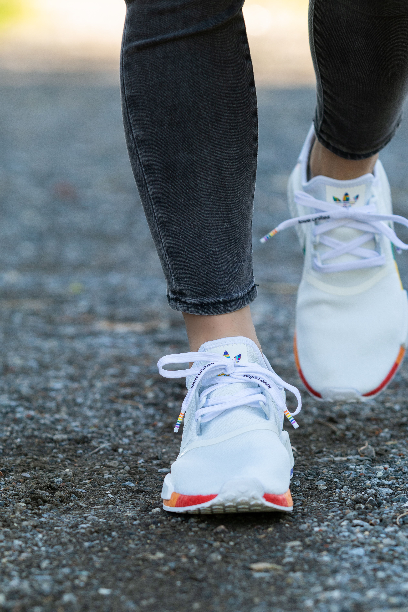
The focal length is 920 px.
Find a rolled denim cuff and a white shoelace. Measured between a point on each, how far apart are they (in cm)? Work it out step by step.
Rolled denim cuff: pixel (213, 303), depth: about 77.9 cm
White shoelace: pixel (216, 382), depth: about 79.3 cm
Gap in the image plane: about 6.7 cm
Depth gap = 79.3 - 77.9 = 1.4 cm
Total distance = sqrt(gap in the image plane^2 + depth gap^2) = sqrt(6.7^2 + 1.4^2) = 6.8 cm
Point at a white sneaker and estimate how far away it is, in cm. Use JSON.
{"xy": [230, 432], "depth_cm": 75.4}
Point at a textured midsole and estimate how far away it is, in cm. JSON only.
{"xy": [227, 503], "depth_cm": 70.3}
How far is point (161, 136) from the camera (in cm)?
75.0
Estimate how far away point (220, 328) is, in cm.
78.9
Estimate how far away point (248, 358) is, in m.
0.791
